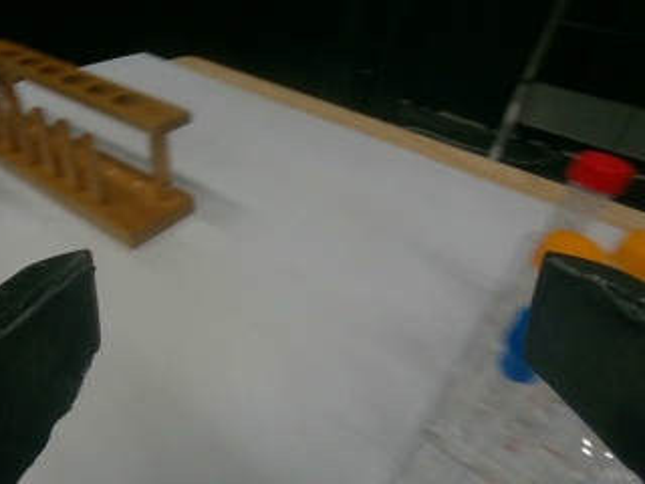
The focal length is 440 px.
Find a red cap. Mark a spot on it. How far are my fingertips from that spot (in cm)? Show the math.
Where the fingertips would meet: pixel (299, 274), depth ~ 11.2 cm
Red cap: pixel (599, 170), depth ~ 19.1 cm
Ahead = object depth - fingertip depth = 19.1 - 11.2 = 7.9 cm
Right of the fingertips ~ 13.8 cm
Down from the fingertips ~ -4.0 cm
Distance = sqrt(ahead**2 + right**2 + down**2) = sqrt(7.9**2 + 13.8**2 + (-4.0)**2) = 16.4 cm
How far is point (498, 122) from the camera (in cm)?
203.6
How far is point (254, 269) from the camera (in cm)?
31.0
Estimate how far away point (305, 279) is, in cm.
30.6
